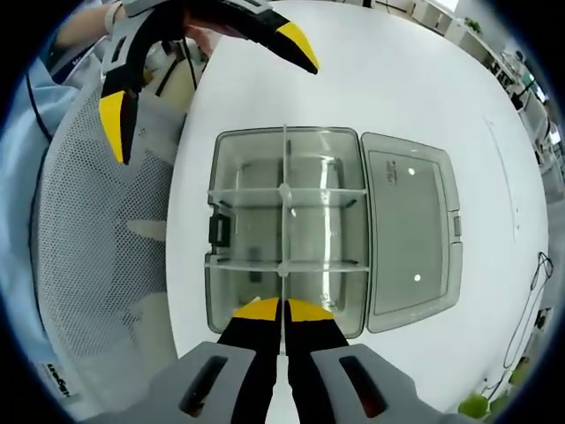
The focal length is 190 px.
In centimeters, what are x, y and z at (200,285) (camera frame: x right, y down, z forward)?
(-8.4, 7.0, 16.8)

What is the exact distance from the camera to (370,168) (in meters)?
0.140

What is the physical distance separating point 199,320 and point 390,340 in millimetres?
204

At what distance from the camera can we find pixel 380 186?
0.139 metres

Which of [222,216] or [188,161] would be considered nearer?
[222,216]

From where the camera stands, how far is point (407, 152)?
0.467ft

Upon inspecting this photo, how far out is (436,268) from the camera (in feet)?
0.422

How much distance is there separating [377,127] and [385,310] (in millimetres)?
188

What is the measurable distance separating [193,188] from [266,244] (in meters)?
0.099

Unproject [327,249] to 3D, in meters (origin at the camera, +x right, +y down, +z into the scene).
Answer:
(0.039, 0.030, 0.162)

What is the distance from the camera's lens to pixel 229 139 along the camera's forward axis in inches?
5.54

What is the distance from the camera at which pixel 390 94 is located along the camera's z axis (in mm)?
184

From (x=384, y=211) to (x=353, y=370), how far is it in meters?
0.122

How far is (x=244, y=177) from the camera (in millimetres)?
179

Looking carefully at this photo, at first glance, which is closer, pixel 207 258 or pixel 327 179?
pixel 207 258

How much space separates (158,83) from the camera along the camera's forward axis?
1.114 meters

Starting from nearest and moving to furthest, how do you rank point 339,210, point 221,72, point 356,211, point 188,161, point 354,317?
point 354,317, point 356,211, point 339,210, point 188,161, point 221,72
